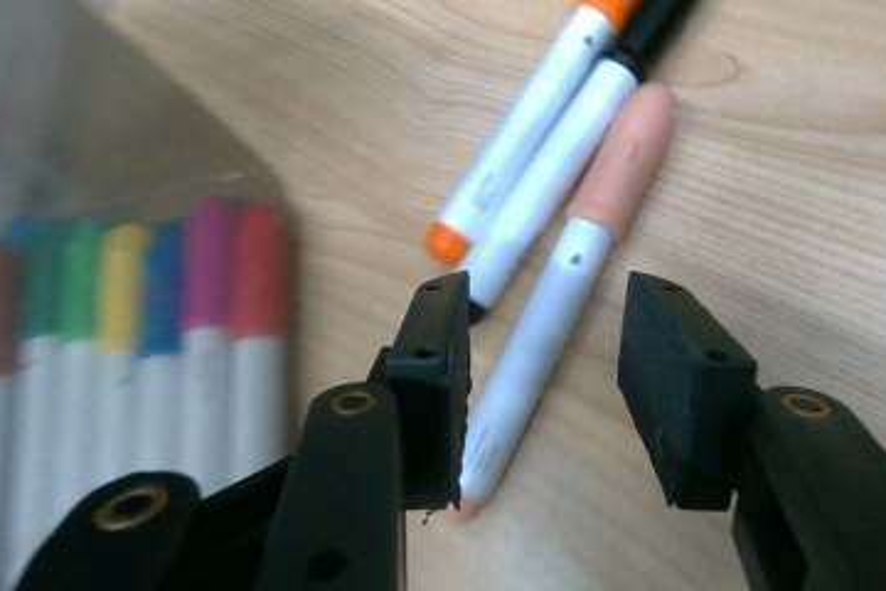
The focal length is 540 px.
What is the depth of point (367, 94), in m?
0.198
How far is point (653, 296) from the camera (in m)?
0.091
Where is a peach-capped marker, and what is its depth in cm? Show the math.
Location: (621, 148)
Edges: (536, 288), (580, 309)
Apparent size = sqrt((580 - 536)^2 + (309 - 288)^2) = 49 px
Actual size: about 1.4 cm
Depth = focal length * actual size / apparent size = 540 * 1.4 / 49 = 15.4 cm
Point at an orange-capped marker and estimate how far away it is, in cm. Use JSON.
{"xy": [522, 126], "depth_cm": 16.2}
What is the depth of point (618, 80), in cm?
15.6
